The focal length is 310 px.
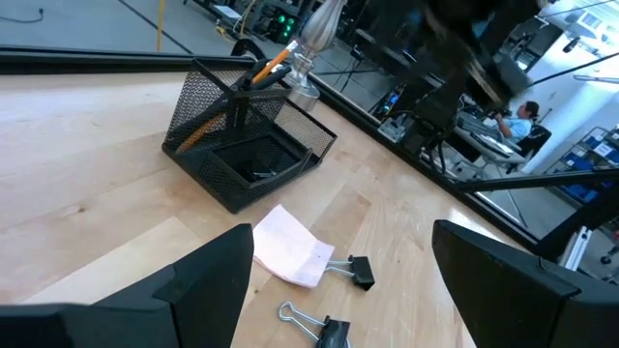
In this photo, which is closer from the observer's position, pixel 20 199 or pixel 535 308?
pixel 535 308

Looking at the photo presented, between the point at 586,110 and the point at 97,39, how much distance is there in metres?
4.604

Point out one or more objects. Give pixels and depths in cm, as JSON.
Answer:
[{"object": "organizer", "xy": [246, 145], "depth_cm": 34.5}]

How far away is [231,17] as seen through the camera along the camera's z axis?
3535 millimetres

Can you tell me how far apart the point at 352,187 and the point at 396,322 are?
0.699 feet

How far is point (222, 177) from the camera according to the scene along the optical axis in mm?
295

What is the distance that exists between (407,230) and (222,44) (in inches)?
132.12

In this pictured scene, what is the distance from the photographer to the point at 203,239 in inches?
10.01

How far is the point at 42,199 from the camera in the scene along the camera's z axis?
21.0 cm

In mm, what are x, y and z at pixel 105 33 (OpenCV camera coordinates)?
(-1429, -999, 2148)

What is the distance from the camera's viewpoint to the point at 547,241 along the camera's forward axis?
66.8cm

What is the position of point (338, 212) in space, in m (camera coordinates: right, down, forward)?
(0.034, 0.044, 0.395)

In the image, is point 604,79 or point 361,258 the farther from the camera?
point 604,79

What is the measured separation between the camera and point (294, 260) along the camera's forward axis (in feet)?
0.938

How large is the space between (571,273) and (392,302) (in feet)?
0.888

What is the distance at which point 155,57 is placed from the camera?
0.420 m

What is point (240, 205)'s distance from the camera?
11.73 inches
